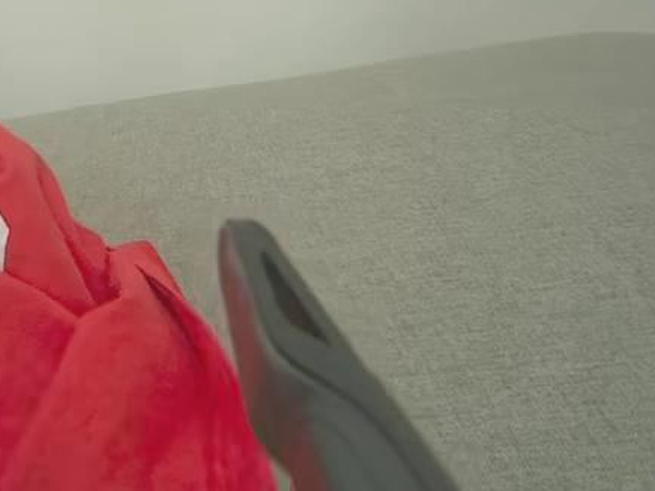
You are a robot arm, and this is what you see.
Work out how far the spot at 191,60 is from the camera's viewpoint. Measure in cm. About 59.4cm from the camera.
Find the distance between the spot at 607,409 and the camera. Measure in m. Maybe 0.239m.
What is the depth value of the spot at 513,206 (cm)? 32.3cm, roughly.
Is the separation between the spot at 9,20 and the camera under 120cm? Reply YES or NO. YES.
